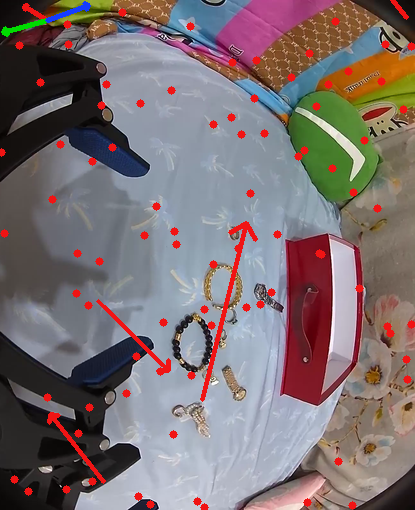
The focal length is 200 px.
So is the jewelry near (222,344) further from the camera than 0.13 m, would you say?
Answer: Yes.
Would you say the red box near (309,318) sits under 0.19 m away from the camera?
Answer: No.
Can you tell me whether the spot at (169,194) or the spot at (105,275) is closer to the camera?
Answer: The spot at (105,275).
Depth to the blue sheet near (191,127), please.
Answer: 0.255 m.
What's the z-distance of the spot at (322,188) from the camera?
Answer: 0.516 m.
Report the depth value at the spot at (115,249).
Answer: 0.178 m.
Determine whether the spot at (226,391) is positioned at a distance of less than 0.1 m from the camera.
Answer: No.
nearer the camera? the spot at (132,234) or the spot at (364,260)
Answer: The spot at (132,234).
